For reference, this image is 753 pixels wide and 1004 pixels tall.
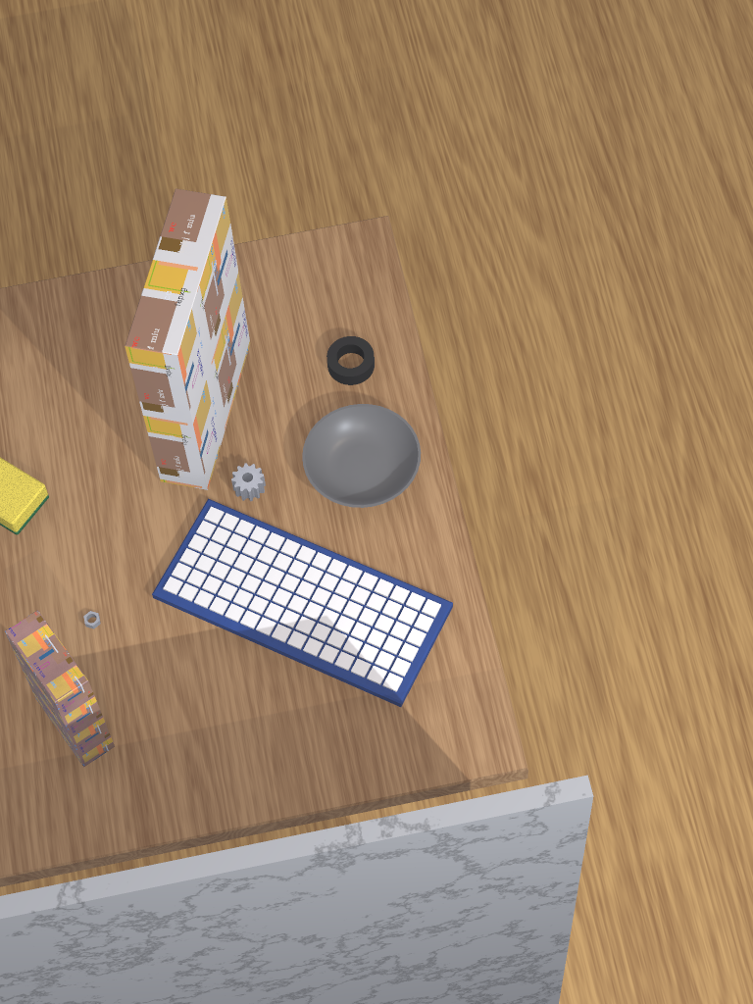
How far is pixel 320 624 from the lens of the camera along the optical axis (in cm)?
225.9

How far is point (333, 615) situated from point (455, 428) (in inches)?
37.13

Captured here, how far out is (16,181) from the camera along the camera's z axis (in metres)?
3.404

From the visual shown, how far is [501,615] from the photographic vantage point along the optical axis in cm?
301.7

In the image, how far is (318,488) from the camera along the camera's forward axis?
232.1cm

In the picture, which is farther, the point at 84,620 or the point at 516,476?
the point at 516,476

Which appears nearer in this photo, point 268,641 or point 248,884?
point 248,884

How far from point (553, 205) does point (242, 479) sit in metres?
1.185

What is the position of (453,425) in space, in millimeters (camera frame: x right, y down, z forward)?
(116, -116, 3166)

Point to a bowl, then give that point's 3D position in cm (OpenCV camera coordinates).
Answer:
(361, 455), at (-1.7, -5.2, 236.8)

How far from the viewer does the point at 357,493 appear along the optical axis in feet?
7.696

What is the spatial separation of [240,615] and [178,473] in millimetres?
184

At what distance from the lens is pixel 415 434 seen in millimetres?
2349

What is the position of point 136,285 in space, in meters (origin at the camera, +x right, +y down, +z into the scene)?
(-0.284, -0.256, 2.490)

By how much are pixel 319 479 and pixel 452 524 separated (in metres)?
0.157

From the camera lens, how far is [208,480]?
2.352m

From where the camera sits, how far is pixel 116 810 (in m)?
2.187

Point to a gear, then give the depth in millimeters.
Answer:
(248,481), 2360 millimeters

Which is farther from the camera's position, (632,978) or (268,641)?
(632,978)
